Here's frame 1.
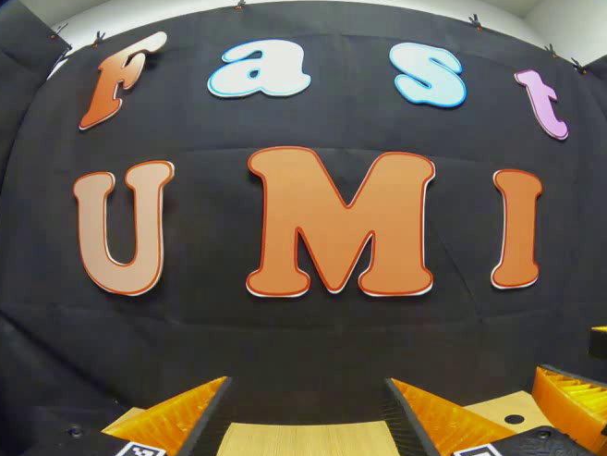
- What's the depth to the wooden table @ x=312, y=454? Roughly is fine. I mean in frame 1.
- Around 45 cm.
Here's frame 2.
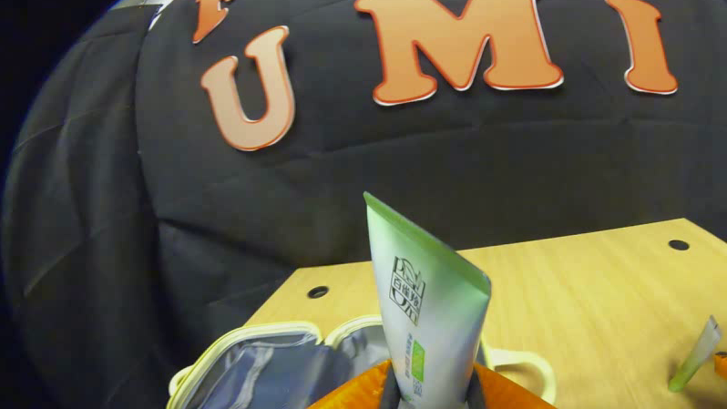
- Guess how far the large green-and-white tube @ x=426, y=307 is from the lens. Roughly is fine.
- 8 cm.
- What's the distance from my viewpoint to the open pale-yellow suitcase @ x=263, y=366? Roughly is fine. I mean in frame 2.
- The open pale-yellow suitcase @ x=263, y=366 sits about 39 cm away.
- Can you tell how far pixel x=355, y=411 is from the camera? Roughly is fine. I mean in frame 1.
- About 55 cm from the camera.
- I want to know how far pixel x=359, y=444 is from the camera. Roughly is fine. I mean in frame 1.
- That's 48 cm.
